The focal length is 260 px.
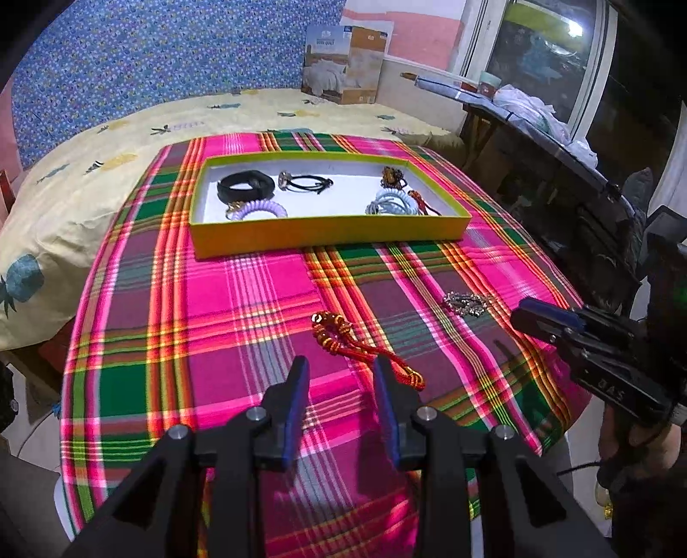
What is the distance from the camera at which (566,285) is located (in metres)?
0.291

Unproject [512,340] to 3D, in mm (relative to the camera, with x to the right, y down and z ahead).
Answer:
(151, 40, 192)

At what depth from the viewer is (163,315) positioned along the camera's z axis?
0.496ft

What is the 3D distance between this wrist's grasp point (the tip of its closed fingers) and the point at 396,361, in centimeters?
5.0

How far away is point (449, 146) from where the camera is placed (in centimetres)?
100.9

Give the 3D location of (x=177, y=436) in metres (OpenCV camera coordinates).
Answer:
(-0.050, 0.043, 0.061)

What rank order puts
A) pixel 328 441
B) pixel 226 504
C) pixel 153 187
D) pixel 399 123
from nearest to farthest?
1. pixel 226 504
2. pixel 328 441
3. pixel 153 187
4. pixel 399 123

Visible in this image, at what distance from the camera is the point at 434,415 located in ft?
0.246

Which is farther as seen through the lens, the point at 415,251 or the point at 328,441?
the point at 415,251

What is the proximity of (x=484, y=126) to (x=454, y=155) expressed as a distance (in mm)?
268

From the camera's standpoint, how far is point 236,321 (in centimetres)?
16.2

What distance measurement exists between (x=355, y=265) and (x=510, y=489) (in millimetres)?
194

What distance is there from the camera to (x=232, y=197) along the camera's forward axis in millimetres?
236

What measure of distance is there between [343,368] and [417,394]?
0.235ft

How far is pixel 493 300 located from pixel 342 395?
6.96 inches

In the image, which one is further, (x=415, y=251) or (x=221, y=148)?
(x=221, y=148)

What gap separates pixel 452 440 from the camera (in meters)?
0.064

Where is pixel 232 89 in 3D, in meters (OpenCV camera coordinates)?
(-0.596, -1.141, 1.041)

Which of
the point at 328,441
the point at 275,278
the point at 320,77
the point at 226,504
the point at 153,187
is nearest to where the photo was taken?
the point at 226,504

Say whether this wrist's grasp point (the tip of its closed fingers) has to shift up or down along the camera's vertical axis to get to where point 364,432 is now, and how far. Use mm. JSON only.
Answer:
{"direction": "down", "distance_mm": 40}

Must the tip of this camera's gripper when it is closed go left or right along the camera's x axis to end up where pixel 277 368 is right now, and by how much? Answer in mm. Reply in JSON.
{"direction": "left", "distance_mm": 37}

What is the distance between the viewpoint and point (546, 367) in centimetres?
17.9

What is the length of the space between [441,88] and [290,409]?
0.815 m

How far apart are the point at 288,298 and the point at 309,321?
2.4 centimetres

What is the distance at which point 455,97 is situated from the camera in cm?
51.3

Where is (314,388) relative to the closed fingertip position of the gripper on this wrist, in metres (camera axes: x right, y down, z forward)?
(-0.014, 0.019, 0.013)

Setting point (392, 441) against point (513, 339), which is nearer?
point (392, 441)
